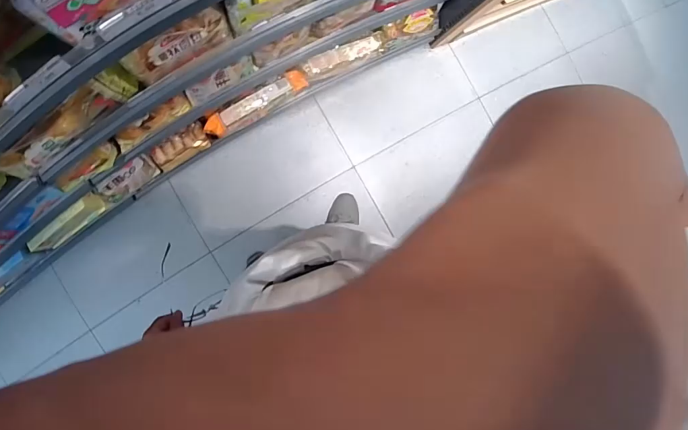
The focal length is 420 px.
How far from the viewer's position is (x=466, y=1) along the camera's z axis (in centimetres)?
117.0

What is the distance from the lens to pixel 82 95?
54.4cm

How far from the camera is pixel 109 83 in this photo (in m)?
0.586

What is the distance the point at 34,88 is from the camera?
0.413 meters

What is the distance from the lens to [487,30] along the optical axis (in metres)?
1.594
